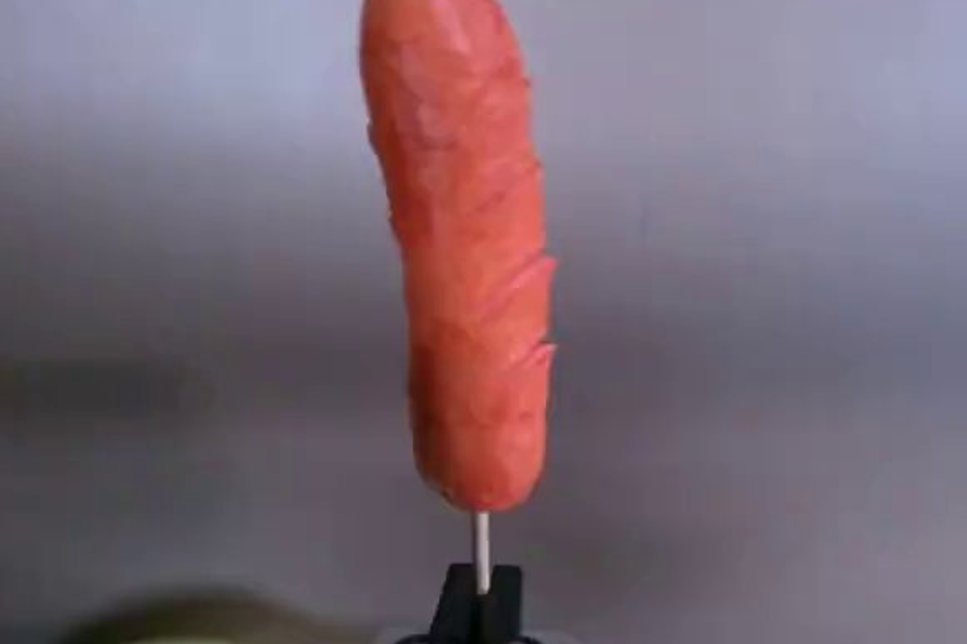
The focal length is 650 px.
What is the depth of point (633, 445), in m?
0.32
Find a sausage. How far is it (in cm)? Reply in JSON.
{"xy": [470, 265], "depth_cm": 10.8}
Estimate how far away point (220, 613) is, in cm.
31.0
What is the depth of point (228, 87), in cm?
27.6
